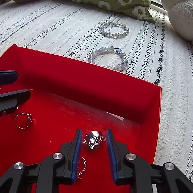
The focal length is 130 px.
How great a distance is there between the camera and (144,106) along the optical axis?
156 mm

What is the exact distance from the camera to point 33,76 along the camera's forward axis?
186 millimetres

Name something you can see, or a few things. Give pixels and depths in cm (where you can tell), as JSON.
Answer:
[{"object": "red tray", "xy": [90, 76], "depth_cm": 15.3}, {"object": "silver star ring", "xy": [93, 139]}]

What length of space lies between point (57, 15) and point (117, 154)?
1.293ft

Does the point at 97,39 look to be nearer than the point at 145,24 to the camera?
Yes

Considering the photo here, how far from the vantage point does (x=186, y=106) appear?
0.185 metres

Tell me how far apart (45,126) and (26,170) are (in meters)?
0.093

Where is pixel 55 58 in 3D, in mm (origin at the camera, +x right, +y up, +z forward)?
(-50, 47, 148)

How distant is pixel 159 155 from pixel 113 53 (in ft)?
0.623

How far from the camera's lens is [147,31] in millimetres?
303

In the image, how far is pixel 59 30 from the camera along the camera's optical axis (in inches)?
10.65

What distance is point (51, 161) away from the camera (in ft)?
0.227

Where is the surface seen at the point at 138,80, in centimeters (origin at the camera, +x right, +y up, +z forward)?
(4.5, 1.8, 13.3)

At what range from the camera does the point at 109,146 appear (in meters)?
0.094

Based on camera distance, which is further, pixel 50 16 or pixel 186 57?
pixel 50 16

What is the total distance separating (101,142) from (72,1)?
1.653 feet

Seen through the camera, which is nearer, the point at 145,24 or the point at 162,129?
the point at 162,129

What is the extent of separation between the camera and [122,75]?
13.6 cm
